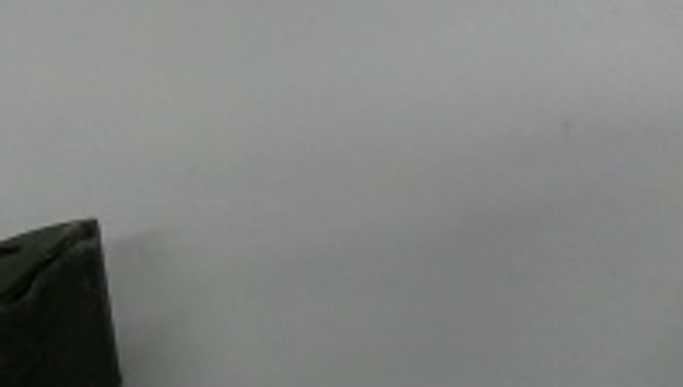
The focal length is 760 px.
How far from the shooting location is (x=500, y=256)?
0.360 feet

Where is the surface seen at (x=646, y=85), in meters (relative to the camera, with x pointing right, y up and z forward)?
(0.050, 0.018, 0.120)

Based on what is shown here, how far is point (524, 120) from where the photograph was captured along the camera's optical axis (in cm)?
12.0

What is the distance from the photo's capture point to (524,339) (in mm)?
104

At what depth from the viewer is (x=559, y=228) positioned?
0.363ft

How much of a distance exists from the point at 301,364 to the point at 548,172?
0.155ft

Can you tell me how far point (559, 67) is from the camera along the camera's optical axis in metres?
0.123

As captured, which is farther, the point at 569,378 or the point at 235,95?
the point at 235,95

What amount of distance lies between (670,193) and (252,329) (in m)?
0.066

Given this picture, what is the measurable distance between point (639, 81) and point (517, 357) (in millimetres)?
51

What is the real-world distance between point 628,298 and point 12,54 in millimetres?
109

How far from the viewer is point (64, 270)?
82mm

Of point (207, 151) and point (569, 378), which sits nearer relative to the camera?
point (569, 378)

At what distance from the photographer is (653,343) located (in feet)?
0.335

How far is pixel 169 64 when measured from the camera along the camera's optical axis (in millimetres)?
131

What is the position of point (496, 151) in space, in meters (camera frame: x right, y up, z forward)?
(0.025, 0.007, 0.117)

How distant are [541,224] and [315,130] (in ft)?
0.127

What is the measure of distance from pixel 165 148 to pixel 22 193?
0.90 inches

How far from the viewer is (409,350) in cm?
10.5

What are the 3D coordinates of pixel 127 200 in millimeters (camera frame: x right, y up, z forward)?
(-33, -1, 120)
